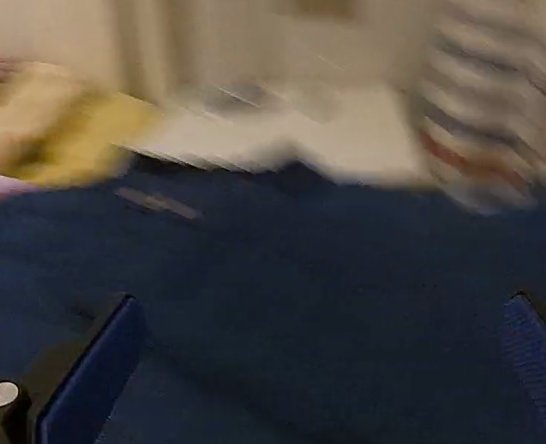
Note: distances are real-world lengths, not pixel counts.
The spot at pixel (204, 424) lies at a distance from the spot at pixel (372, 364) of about 9 centimeters.
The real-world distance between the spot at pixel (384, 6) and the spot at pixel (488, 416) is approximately 93 centimeters.
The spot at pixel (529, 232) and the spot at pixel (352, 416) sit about 20 centimeters from each other.
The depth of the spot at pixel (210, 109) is 96 centimeters.
